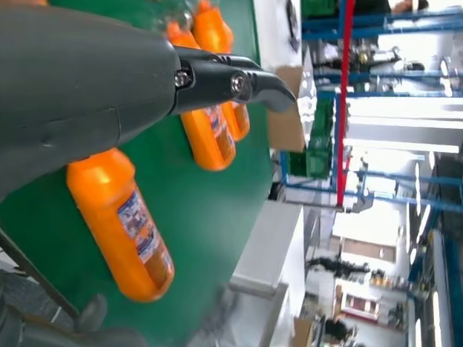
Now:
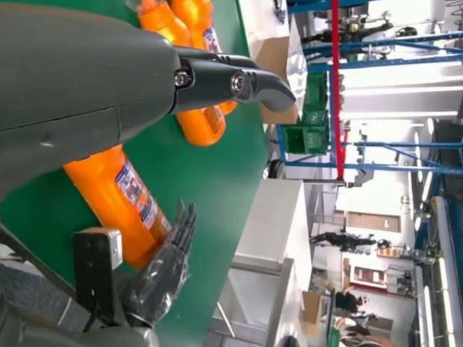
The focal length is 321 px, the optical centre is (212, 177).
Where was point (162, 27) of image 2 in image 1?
hidden
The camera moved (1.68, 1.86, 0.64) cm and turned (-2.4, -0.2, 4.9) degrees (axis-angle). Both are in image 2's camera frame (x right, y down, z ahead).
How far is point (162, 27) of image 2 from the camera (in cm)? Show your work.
Match in image 1: hidden, so can't triangulate
Estimated depth ≈ 44.3 cm
